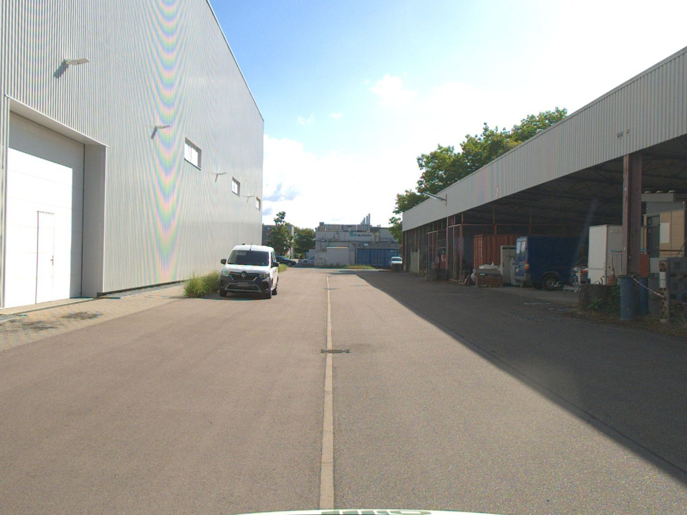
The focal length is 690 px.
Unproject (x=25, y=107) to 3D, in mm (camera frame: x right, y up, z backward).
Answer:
(-7062, 3176, -15351)

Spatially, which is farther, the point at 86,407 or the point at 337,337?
the point at 337,337

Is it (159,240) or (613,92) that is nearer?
(613,92)

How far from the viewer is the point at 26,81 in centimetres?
1531

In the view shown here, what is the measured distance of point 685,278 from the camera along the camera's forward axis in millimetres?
16201

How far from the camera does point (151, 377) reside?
857 centimetres

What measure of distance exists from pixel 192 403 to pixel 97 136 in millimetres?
14774

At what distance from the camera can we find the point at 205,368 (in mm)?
9425

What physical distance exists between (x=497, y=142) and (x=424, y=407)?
68.9 metres

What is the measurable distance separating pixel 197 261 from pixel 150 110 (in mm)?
11336

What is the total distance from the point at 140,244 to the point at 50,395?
18.2m

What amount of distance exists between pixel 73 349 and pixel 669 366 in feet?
28.2

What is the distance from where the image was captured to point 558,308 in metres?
19.7

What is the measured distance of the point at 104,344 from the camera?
36.7 ft

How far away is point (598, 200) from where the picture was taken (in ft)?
132

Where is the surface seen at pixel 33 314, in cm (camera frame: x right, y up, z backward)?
(-689, -121, -1536)

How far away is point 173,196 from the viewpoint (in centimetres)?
3006

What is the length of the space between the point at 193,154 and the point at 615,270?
23477 millimetres

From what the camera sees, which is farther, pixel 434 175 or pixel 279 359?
pixel 434 175

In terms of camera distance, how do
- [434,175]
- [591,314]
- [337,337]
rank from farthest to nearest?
[434,175] > [591,314] > [337,337]

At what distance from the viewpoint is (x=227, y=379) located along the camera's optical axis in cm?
872

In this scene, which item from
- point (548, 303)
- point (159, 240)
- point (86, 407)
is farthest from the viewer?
point (159, 240)

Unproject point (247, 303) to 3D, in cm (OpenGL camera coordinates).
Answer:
(-304, -138, -2185)
